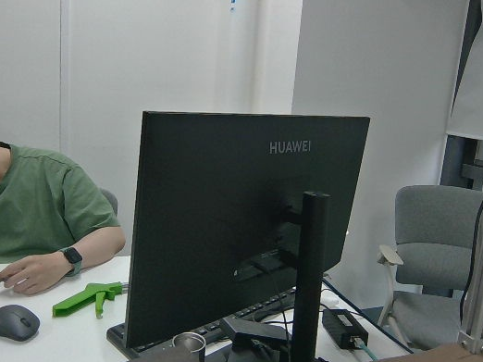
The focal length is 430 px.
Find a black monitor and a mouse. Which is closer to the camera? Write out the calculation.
Black monitor: at (224, 179), depth ≈ 59.2 cm
Mouse: at (14, 322), depth ≈ 79.2 cm
Depths: 59.2 < 79.2
Closer to the camera: black monitor
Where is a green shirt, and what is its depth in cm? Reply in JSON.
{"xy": [45, 205], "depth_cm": 120.2}
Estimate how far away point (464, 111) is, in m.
2.137
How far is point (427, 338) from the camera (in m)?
1.456
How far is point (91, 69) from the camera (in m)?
2.209
